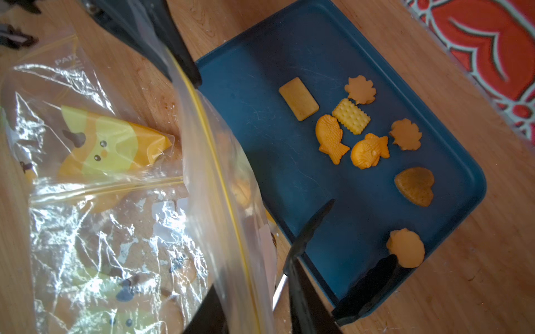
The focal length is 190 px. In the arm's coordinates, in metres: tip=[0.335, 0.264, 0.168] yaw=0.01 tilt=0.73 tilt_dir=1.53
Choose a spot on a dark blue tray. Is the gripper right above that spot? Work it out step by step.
Dark blue tray: at (307, 43)
Spot straight below the gripper: (263, 269)
Offset right in the image ~ 0.076 m
Offset up in the image ~ 0.276 m
Image right, in the arm's axes = (cos(yaw), sin(yaw)) = (cos(0.01), sin(0.01)) = (1.000, 0.010)
Image up, in the arm's axes = (-sin(yaw), cos(yaw)) = (-0.010, 1.000)
Move = offset right * image right + offset up * image up = 0.076 * (1.000, 0.010) + 0.276 * (-0.010, 1.000) = (0.073, 0.277) m
New position = tip + move = (0.335, 0.264) + (0.073, 0.277) = (0.408, 0.541) m
Length of the move = sqrt(0.073**2 + 0.277**2) = 0.286 m
Lined up (within 0.02 m)? 0.286 >= 0.02, so no
